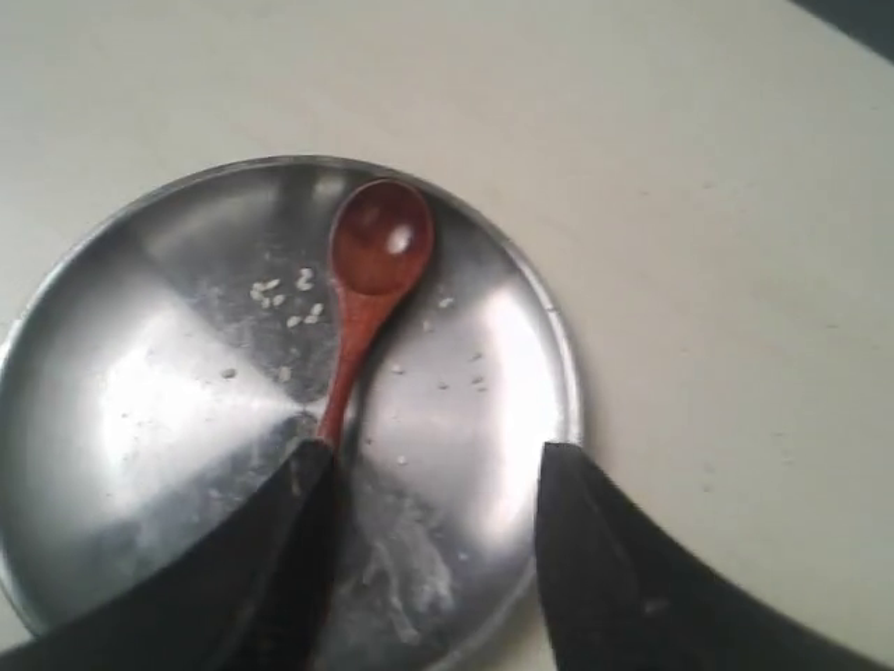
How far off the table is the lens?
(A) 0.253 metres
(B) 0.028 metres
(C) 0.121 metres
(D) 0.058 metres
(A) 0.253 metres

